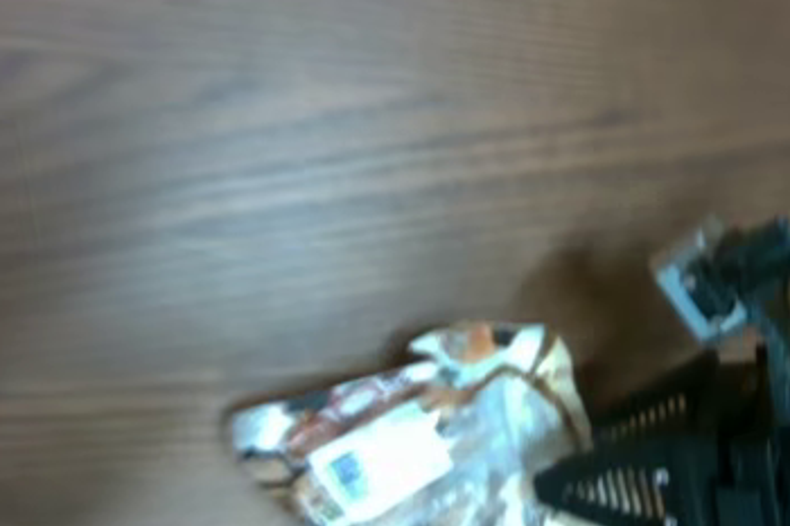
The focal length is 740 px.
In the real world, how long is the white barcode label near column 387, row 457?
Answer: The actual length of the white barcode label near column 387, row 457 is close to 5.0 cm.
